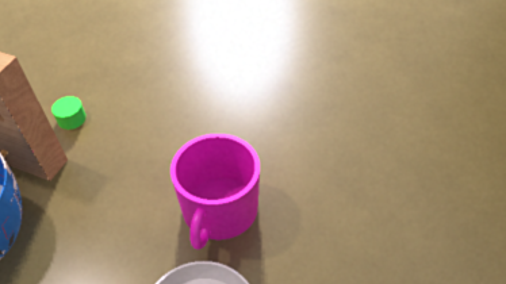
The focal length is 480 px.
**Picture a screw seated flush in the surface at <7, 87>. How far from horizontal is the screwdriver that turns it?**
0 degrees.

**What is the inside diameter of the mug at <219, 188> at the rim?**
8 centimetres.

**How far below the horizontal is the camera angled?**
49 degrees.

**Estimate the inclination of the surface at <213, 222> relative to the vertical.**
3 degrees.

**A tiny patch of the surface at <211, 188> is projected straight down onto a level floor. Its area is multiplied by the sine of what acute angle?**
90 degrees.

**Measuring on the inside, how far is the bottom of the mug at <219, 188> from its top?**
7 centimetres.

